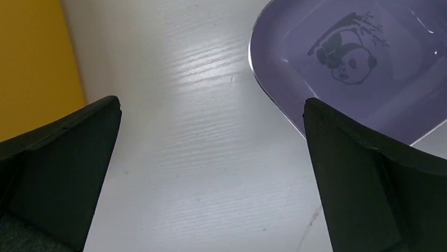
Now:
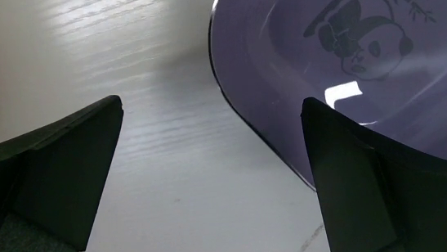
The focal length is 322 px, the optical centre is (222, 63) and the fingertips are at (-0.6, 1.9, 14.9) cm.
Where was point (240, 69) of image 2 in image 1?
[268, 69]
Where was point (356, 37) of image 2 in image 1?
[340, 55]
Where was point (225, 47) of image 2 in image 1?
[259, 54]
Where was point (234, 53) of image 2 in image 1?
[264, 59]
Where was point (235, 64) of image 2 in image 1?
[265, 65]
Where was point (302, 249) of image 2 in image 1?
[313, 218]
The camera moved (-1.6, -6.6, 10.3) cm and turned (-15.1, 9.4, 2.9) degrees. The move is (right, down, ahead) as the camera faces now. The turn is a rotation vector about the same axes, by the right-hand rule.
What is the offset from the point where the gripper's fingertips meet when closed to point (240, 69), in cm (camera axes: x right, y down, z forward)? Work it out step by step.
In image 1: (268, 69)
Lens distortion: small
Corrected for the turn = (268, 69) rotated by (15.1, -9.4, -2.9) degrees = (213, -18)
Shift in y = -18 − 69 = -87 px
Pixels from centre = -18 − 63 = -81 px
Depth = (focal length × move down − pixels from centre × move ahead) / shift = (322 × (-6.6) − (-81) × 10.3) / (-87) = (-2125.2 − (-834.3)) / (-87) = -1290.9 / (-87) = 14.8 cm
Right of the camera = (x − centre x) × depth / focal length = (240 − 222) × 14.8 / 322 = 0.8 cm
Down from the camera = (y − centre y) × depth / focal length = (69 − 63) × 14.8 / 322 = 0.3 cm
From the fingertips = (right, down, depth) − fingertips = (0.8, 0.3, 14.8) − (-0.6, 1.9, 14.9) = (1.4, -1.6, -0.1) cm
Between the fingers? maybe
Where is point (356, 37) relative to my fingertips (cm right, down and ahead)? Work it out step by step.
In image 1: (340, 55)
Lens distortion: small
Corrected for the turn = (340, 55) rotated by (15.1, -9.4, -2.9) degrees = (284, -35)
Shift in x = 284 − 356 = -72 px
Pixels from centre = 284 − 222 = 62 px
Depth = (focal length × move right − pixels from centre × move ahead) / shift = (322 × (-1.6) − 62 × 10.3) / (-72) = (-515.2 − 638.6) / (-72) = -1153.8 / (-72) = 16.0 cm
Right of the camera = (x − centre x) × depth / focal length = (356 − 222) × 16.0 / 322 = 6.7 cm
Down from the camera = (y − centre y) × depth / focal length = (37 − 63) × 16.0 / 322 = -1.3 cm
From the fingertips = (right, down, depth) − fingertips = (6.7, -1.3, 16.0) − (-0.6, 1.9, 14.9) = (7.3, -3.2, 1.1) cm
Between the fingers? no
